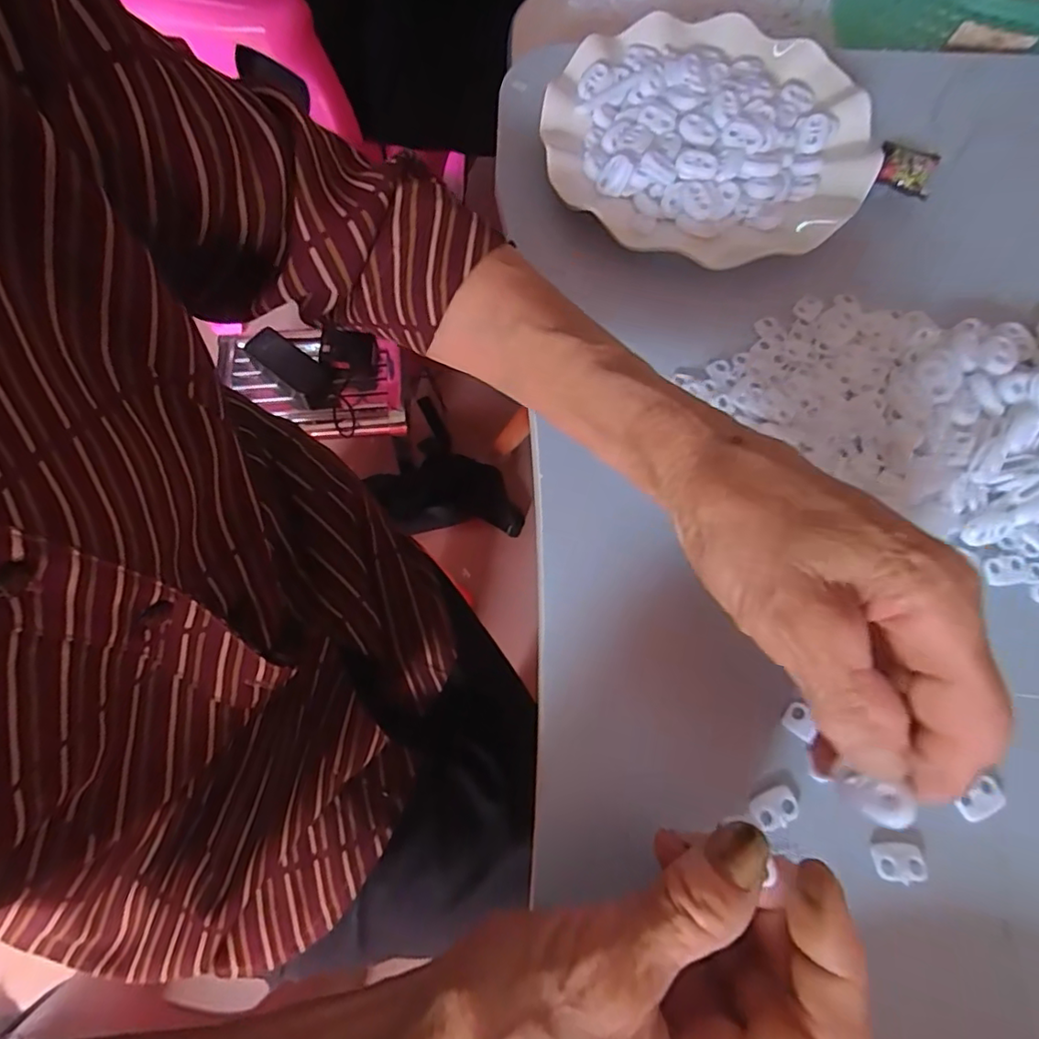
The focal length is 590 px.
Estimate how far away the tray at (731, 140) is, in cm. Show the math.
Edge pixels: (541, 140), (878, 142)
Real size ≈ 19.1 cm
Size in pixels = sqrt((878 - 541)^2 + (142 - 140)^2) = 337 px
Distance from the camera = focal length * real size / size in pixels = 590 * 19.1 / 337 = 33.4 cm
